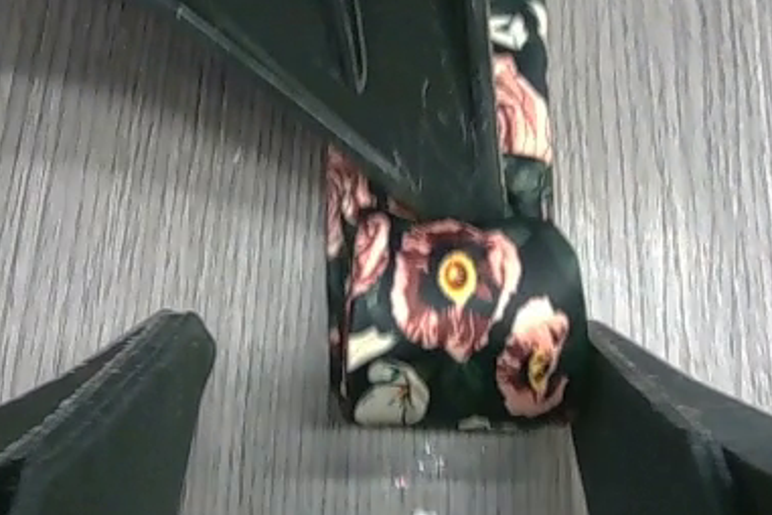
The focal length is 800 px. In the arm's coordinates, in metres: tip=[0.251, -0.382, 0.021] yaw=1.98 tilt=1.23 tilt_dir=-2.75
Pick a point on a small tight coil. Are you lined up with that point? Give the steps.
Small tight coil: at (456, 317)
Going straight down, the gripper lands at: (383, 337)
Error right in the picture ≈ 0.010 m
Error up in the picture ≈ -0.002 m
Picture right, in the arm's axes = (cos(yaw), sin(yaw)) = (cos(1.98), sin(1.98)) = (-0.398, 0.917)
Picture up, in the arm's axes = (-sin(yaw), cos(yaw)) = (-0.917, -0.398)
Move = error right × picture right + error up × picture up = 0.010 × (-0.398, 0.917) + (-0.002) × (-0.917, -0.398) = (-0.002, 0.010) m
New position = tip + move = (0.251, -0.382) + (-0.002, 0.010) = (0.249, -0.372) m
Distance to move = √((-0.002)² + 0.010²) = 0.010 m
Lined up (within 0.02 m)? 0.010 < 0.02, so yes
